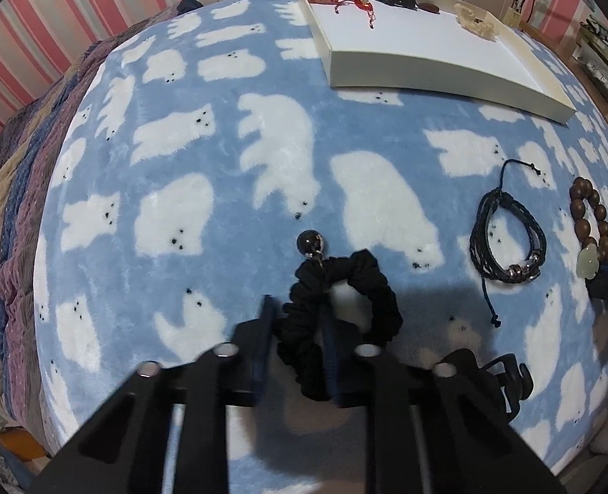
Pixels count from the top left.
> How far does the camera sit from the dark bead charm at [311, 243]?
12.7cm, roughly.
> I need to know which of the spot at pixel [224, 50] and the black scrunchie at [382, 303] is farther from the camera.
Probably the spot at pixel [224, 50].
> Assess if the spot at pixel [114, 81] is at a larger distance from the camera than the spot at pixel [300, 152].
yes
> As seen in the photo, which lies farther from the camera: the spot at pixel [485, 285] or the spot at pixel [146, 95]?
It's the spot at pixel [146, 95].
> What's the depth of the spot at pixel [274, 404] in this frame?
The camera is 11.1cm from the spot at pixel [274, 404].
